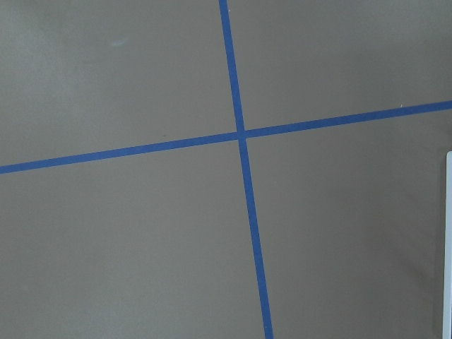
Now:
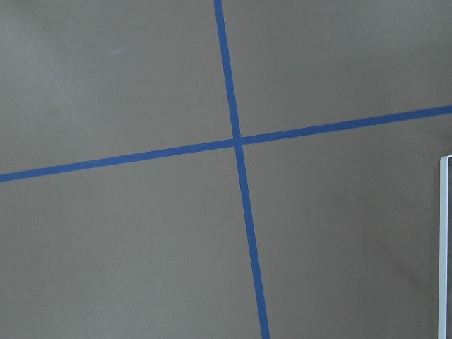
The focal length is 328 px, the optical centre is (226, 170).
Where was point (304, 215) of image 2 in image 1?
[308, 209]
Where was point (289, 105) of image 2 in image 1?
[294, 98]
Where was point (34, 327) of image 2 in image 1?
[34, 321]
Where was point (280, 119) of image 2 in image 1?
[285, 112]
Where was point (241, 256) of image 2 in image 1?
[244, 250]
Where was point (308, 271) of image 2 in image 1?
[312, 266]
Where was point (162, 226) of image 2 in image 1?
[164, 220]
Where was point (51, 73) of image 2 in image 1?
[52, 64]
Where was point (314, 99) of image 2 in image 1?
[319, 92]
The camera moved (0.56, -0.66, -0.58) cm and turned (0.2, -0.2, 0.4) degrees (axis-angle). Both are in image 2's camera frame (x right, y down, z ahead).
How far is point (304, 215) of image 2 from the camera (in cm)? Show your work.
Same point in image 1: (308, 209)
Lens distortion: small
Corrected for the turn = (308, 209) rotated by (-0.2, 0.2, -0.4) degrees = (310, 210)
Shift in x = 310 - 304 = 6 px, too small to triangulate
Depth by eye: about 41.0 cm
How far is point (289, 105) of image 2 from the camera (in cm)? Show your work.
Same point in image 1: (294, 98)
Lens distortion: small
Corrected for the turn = (294, 98) rotated by (-0.2, 0.2, -0.4) degrees = (295, 99)
Shift in x = 295 - 289 = 6 px, too small to triangulate
Depth by eye: about 41.7 cm
